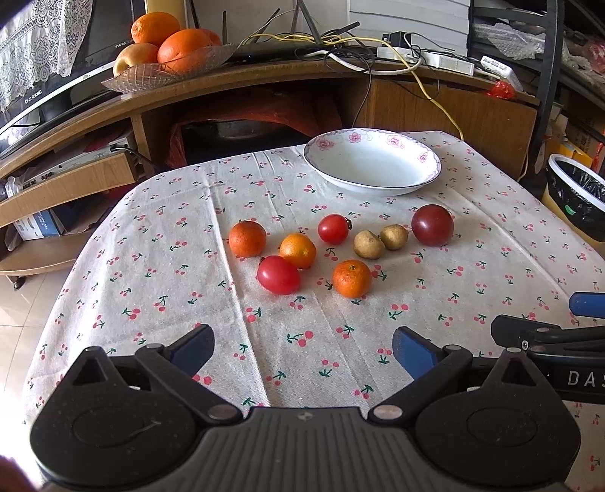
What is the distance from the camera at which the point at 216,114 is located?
0.452 metres

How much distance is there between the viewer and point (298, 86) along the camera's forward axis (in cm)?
53.4

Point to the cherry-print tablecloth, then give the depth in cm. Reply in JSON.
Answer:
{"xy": [159, 265], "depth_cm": 25.0}

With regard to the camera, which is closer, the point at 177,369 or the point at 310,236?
the point at 177,369

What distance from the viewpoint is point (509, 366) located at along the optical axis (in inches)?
2.69

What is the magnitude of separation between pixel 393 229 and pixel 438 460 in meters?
0.227

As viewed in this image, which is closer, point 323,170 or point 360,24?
point 323,170

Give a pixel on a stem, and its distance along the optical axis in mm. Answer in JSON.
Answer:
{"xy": [349, 224], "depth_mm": 262}

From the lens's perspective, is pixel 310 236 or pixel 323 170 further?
pixel 323 170

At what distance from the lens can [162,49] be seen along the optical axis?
290 millimetres

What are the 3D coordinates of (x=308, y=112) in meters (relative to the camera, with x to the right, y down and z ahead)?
(0.011, -0.304, 0.516)

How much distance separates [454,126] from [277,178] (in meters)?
0.380

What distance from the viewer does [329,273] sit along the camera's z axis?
0.243 meters

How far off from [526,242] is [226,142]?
0.528 m

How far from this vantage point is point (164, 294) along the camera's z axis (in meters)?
0.224

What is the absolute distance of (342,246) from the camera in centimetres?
26.7

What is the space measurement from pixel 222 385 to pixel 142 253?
0.571 ft

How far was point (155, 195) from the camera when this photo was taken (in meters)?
0.345

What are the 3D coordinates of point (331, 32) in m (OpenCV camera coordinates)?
(0.066, -0.540, 0.496)
